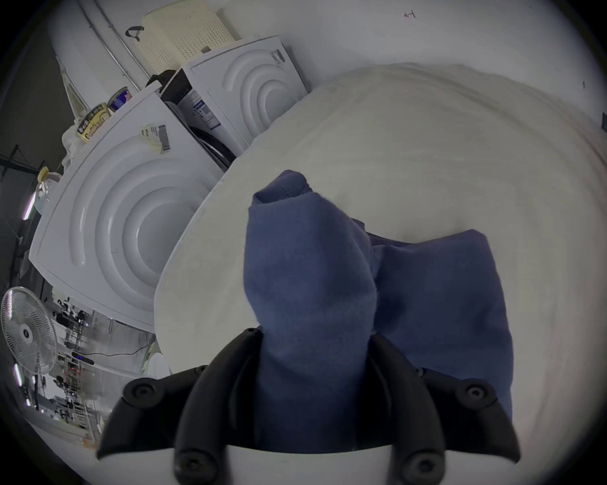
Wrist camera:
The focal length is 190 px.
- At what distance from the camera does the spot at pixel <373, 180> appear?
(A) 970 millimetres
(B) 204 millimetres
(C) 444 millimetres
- B
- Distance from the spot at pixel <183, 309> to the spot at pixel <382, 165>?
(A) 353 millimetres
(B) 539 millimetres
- A
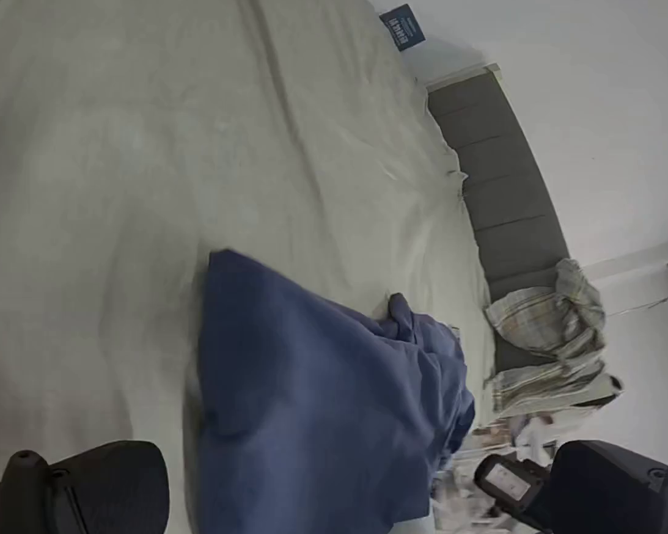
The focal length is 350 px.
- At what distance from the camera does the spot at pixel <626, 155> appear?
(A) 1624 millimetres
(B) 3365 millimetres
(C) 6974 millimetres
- A
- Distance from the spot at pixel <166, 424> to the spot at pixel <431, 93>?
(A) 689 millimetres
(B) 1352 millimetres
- B
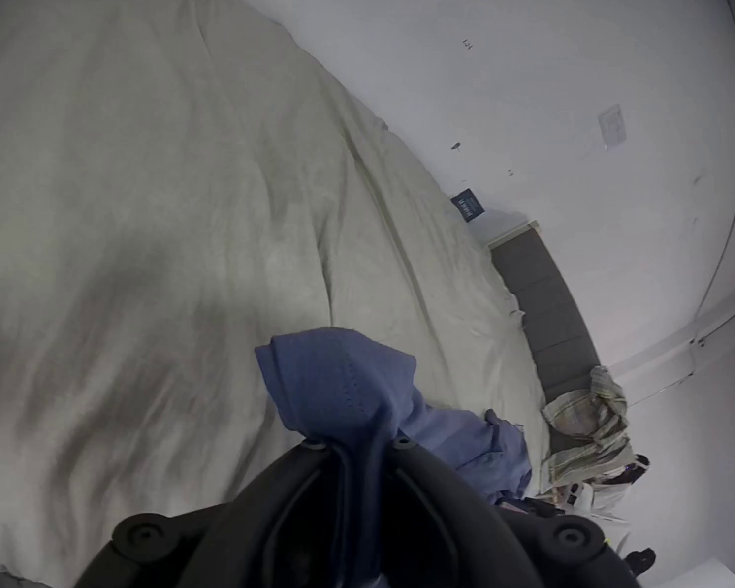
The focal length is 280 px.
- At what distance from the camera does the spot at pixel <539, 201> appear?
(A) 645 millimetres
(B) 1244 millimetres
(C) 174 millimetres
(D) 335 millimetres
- B
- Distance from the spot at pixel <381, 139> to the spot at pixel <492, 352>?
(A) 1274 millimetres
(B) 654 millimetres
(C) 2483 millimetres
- B
